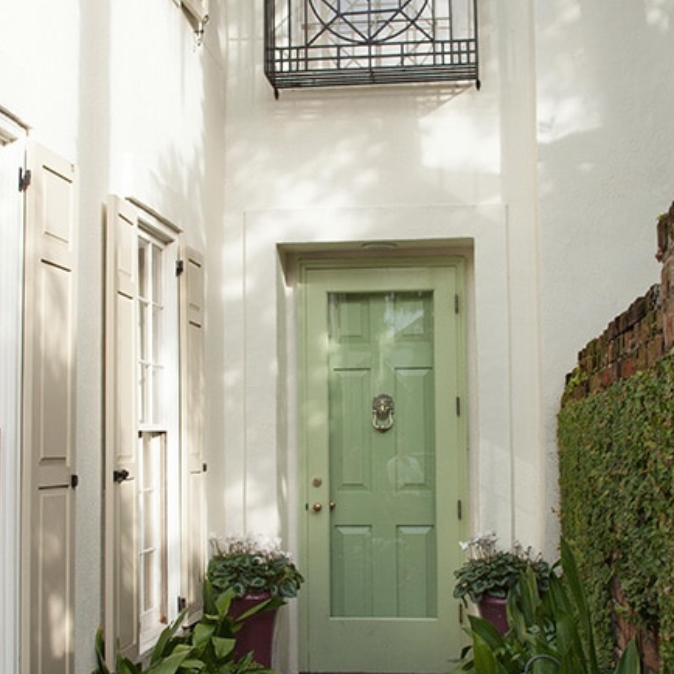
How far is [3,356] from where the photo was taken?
171 inches

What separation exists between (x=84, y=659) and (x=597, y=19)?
4.73 m

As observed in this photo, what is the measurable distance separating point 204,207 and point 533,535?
2.78 metres

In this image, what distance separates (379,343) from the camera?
7.93 metres

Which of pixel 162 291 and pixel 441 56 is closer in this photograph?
pixel 162 291

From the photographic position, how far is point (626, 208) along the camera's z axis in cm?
713

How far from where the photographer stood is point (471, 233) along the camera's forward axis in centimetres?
746

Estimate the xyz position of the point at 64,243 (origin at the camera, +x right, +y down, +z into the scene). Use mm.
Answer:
(-1065, -367, 4704)

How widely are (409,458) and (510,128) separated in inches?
87.1

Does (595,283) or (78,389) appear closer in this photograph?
(78,389)

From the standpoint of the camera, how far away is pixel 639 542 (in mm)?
3430

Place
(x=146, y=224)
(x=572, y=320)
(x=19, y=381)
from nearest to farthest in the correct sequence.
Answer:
1. (x=19, y=381)
2. (x=146, y=224)
3. (x=572, y=320)

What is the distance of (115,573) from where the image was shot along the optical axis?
515 cm

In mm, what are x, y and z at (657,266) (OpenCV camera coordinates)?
(1920, -423, 7177)

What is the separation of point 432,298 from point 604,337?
3.15 m

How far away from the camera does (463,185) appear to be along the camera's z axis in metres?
7.51

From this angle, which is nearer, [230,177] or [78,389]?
[78,389]

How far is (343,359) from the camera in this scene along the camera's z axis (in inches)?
313

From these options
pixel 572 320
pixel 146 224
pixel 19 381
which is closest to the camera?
pixel 19 381

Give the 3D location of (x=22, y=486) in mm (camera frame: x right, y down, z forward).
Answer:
(-1133, 540, 4336)

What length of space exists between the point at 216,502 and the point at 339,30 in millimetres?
3123

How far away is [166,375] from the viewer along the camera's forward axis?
639 centimetres

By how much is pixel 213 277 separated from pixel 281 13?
5.97 ft
